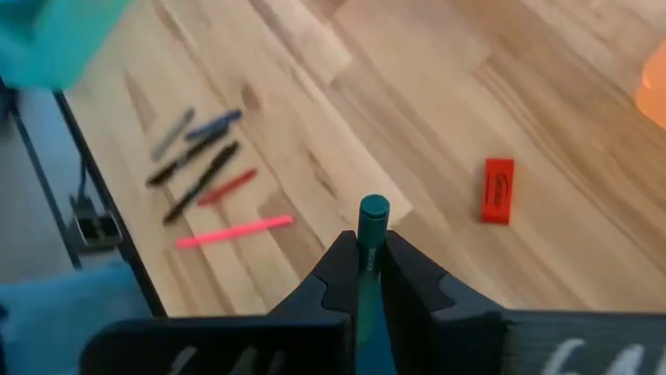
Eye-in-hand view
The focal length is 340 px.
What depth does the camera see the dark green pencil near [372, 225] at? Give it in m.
It's roughly 0.094 metres from the lens.
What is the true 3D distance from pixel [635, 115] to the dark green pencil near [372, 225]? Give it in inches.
approx 9.5 inches
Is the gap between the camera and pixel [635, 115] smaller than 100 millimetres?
No
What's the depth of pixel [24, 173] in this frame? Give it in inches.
I'd say 87.3 inches.
